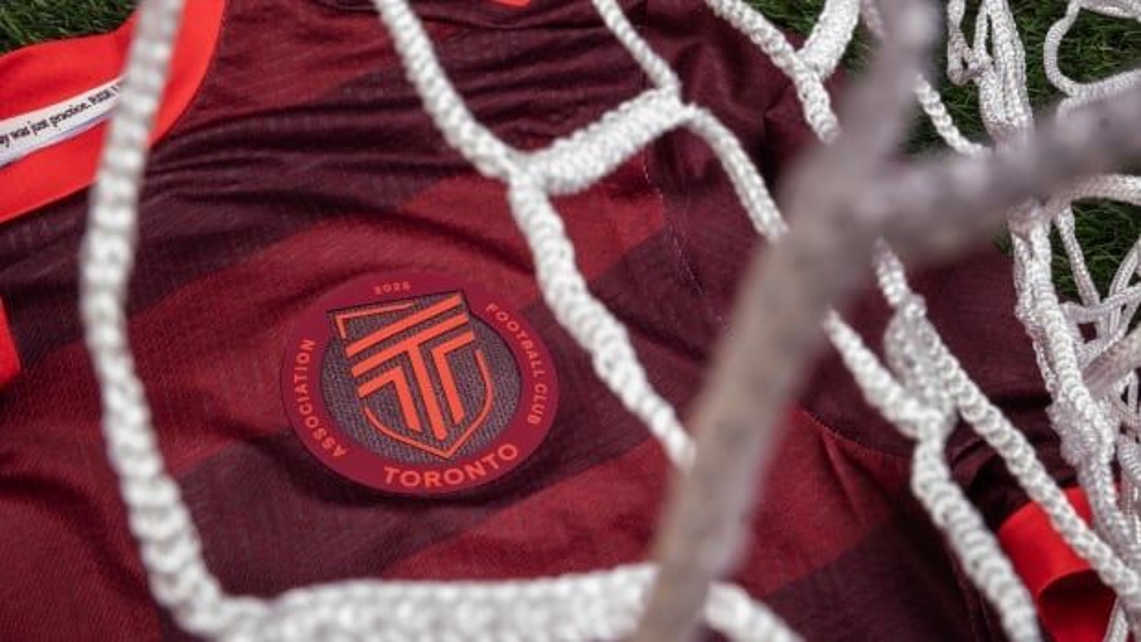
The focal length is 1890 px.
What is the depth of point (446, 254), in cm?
57.6
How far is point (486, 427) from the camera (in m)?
0.549
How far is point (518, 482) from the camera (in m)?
0.543
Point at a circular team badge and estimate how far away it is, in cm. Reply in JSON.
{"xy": [418, 385], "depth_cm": 55.1}
